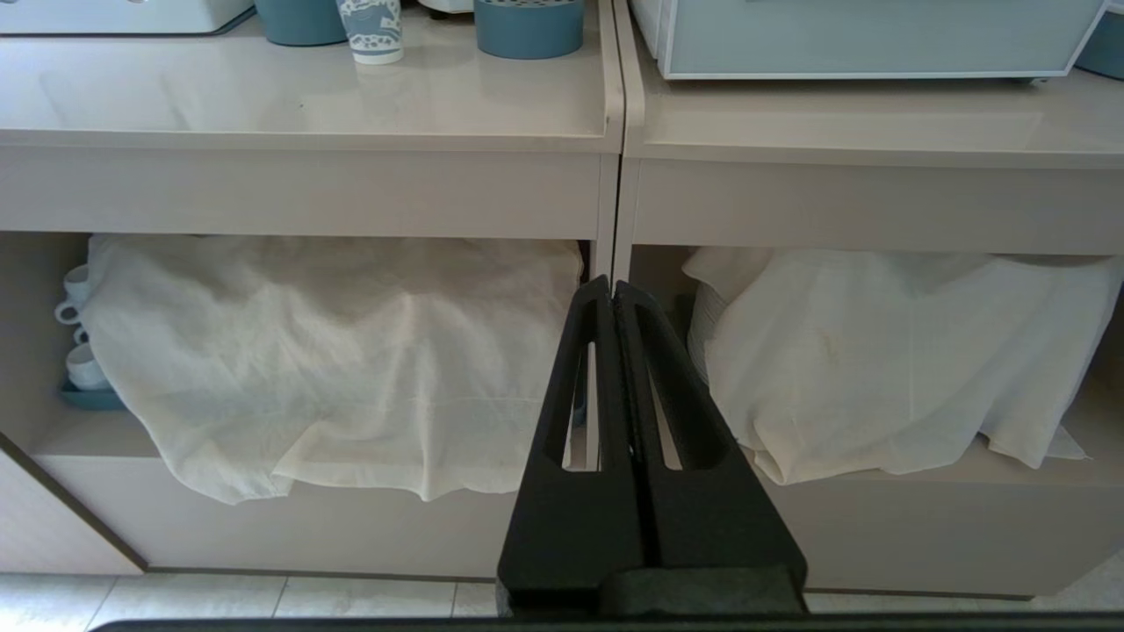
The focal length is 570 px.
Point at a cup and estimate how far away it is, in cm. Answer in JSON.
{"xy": [373, 31], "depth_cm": 55.8}
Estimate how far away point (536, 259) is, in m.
0.79
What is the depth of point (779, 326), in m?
0.71
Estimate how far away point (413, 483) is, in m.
0.79
